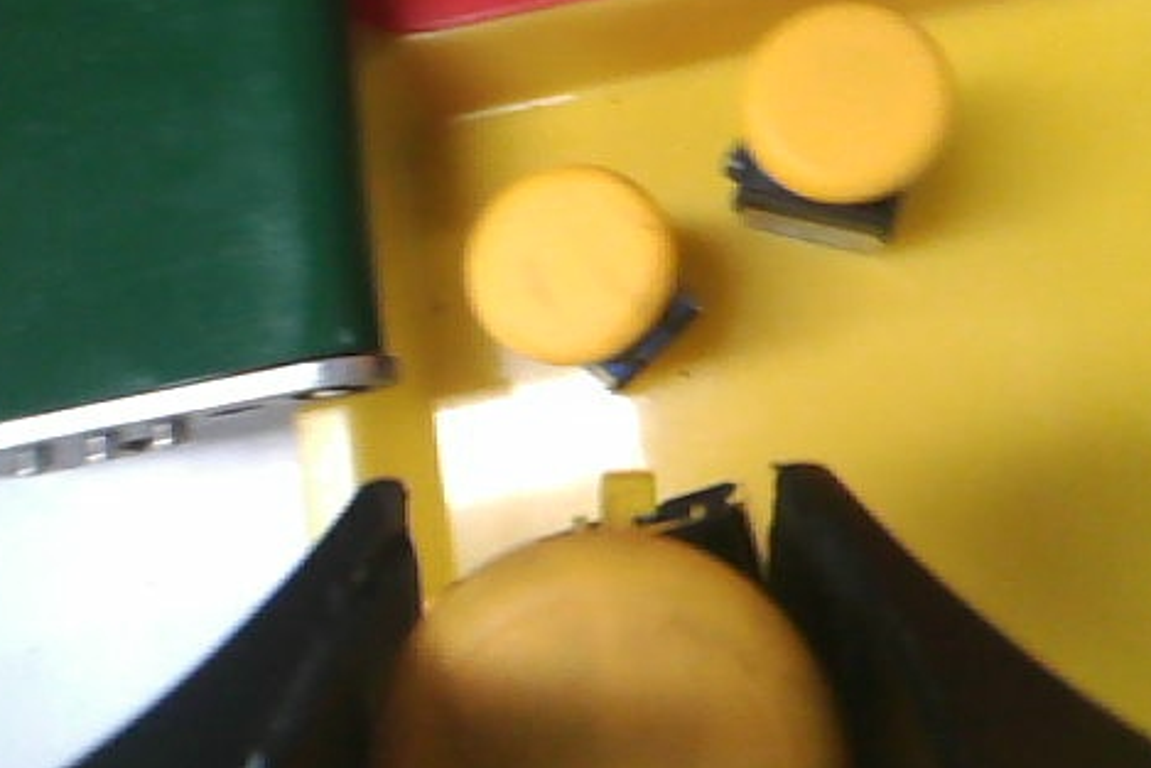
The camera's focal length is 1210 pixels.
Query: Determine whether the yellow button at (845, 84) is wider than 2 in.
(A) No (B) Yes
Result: (A)
